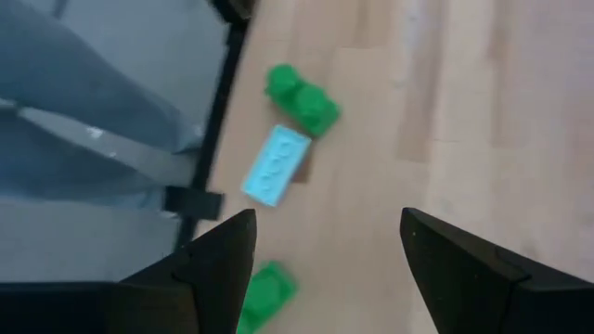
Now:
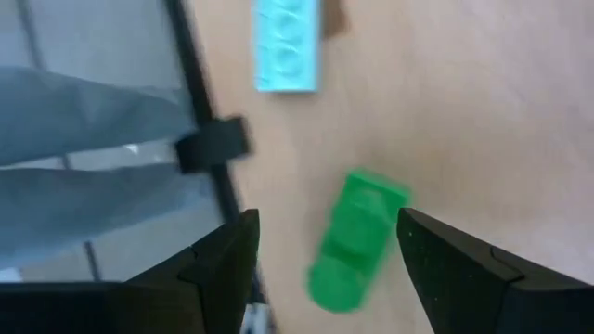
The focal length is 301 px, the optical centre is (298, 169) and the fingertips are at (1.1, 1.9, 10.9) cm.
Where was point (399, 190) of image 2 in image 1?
[289, 285]
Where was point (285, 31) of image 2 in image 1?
[273, 166]
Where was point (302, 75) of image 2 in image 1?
[270, 193]
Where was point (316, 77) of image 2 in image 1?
[278, 199]
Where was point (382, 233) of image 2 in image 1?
[272, 307]
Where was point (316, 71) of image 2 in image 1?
[279, 196]
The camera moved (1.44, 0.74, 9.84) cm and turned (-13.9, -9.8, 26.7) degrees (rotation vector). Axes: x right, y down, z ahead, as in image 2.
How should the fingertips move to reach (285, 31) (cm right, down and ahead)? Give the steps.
Match in image 1: (273, 166)
Lens distortion: small
Without the rotation = (273, 166) rotated by (13.9, 9.8, -26.7) degrees = (307, 94)
Disparity in y = 94 − 31 = 63 px
Pixels from centre = 94 − 169 = -75 px
Depth = (focal length × move down − pixels from centre × move ahead) / disparity = (301 × 0.74 − (-75) × 9.84) / 63 = (222.74 − (-738)) / 63 = 960.74 / 63 = 15.2 cm
Right of the camera = (x − centre x) × depth / focal length = (285 − 298) × 15.2 / 301 = -0.7 cm
Down from the camera = (y − centre y) × depth / focal length = (31 − 169) × 15.2 / 301 = -7.0 cm
Offset = (right, down, depth) − fingertips = (-0.7, -7.0, 15.2) − (1.1, 1.9, 10.9) = (-1.8, -8.9, 4.3) cm
Would the fingertips close on that exact spot? no
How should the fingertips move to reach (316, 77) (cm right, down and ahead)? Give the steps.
Match in image 1: (278, 199)
Lens distortion: small
Without the rotation = (278, 199) rotated by (13.9, 9.8, -26.7) degrees = (327, 122)
Disparity in y = 122 − 77 = 45 px
Pixels from centre = 122 − 169 = -47 px
Depth = (focal length × move down − pixels from centre × move ahead) / disparity = (301 × 0.74 − (-47) × 9.84) / 45 = (222.74 − (-462.48)) / 45 = 685.22 / 45 = 15.2 cm
Right of the camera = (x − centre x) × depth / focal length = (316 − 298) × 15.2 / 301 = 0.9 cm
Down from the camera = (y − centre y) × depth / focal length = (77 − 169) × 15.2 / 301 = -4.6 cm
Offset = (right, down, depth) − fingertips = (0.9, -4.6, 15.2) − (1.1, 1.9, 10.9) = (-0.2, -6.5, 4.3) cm
Would the fingertips close on that exact spot? no
